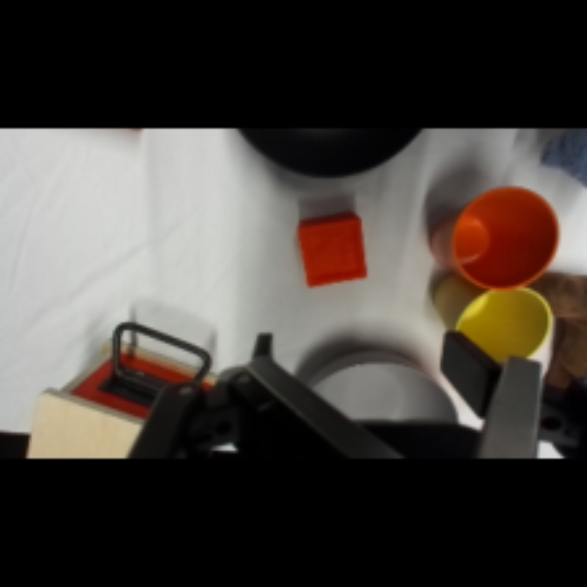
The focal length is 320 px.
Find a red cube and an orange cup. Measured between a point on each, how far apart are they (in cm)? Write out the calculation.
Red cube: at (334, 247), depth ≈ 28.8 cm
Orange cup: at (509, 237), depth ≈ 29.5 cm
Difference across the image ≈ 16.4 cm
Depth difference = 29.5 − 28.8 = 0.7 cm
Straight-line distance = √(difference across the image² + depth difference²) = √(16.4² + 0.7²) = 16.4 cm
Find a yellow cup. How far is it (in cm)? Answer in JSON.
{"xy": [517, 323], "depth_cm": 30.5}
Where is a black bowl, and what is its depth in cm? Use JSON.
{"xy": [307, 150], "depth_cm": 29.0}
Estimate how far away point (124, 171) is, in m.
0.316
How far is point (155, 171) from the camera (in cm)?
31.6
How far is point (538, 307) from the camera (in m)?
0.274
